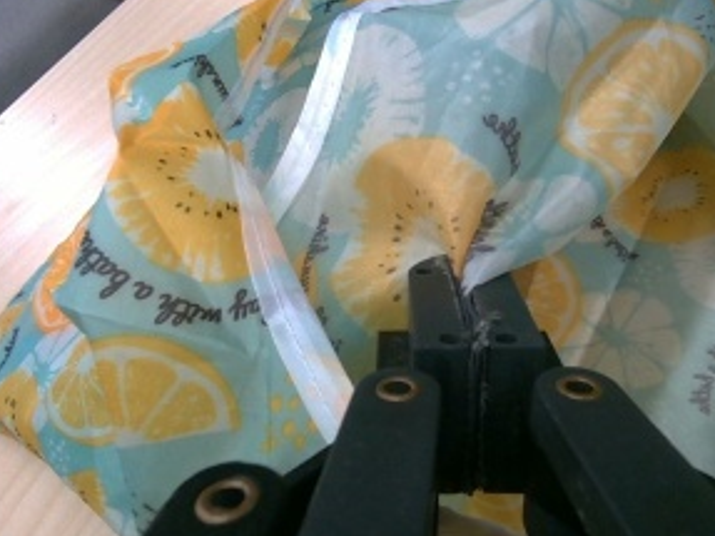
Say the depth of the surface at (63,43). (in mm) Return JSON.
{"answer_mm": 1834}
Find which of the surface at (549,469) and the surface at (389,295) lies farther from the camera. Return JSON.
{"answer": "surface at (389,295)"}
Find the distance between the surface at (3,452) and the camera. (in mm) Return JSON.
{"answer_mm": 258}
